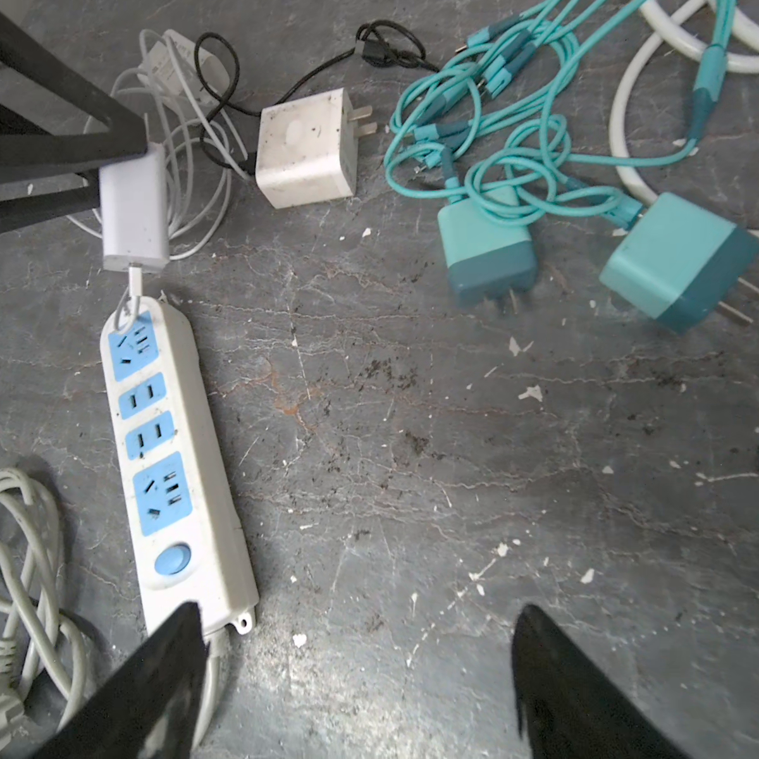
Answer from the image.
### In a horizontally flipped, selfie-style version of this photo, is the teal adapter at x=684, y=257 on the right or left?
left

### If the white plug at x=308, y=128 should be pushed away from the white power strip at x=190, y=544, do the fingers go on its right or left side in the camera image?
left

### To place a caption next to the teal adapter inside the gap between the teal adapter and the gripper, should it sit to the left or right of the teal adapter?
left

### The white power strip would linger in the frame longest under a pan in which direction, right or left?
left

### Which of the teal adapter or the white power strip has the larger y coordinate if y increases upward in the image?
the teal adapter

